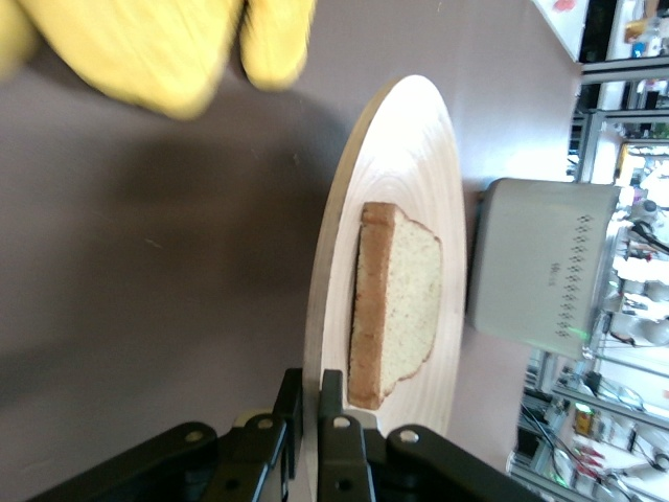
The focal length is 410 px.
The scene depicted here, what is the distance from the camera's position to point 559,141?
1006mm

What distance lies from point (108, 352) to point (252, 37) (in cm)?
18.7

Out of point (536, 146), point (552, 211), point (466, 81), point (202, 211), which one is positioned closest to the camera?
point (202, 211)

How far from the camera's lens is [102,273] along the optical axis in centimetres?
19.6

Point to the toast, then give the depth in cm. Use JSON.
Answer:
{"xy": [404, 303], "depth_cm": 24.9}

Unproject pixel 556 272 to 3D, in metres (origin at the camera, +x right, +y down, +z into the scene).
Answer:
(0.297, 0.023, 0.547)

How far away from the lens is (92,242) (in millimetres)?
190

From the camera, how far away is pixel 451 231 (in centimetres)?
33.6

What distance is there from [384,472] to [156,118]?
190mm

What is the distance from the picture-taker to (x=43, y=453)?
0.188 meters

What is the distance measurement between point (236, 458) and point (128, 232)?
0.147 m

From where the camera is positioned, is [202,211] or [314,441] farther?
[202,211]

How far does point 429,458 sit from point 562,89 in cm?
105.8

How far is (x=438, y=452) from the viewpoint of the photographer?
103 millimetres

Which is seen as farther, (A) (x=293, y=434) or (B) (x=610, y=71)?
(B) (x=610, y=71)

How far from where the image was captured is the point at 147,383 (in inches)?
8.85

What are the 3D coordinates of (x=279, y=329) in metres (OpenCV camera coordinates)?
(-0.044, 0.056, 0.304)

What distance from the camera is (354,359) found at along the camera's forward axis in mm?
218
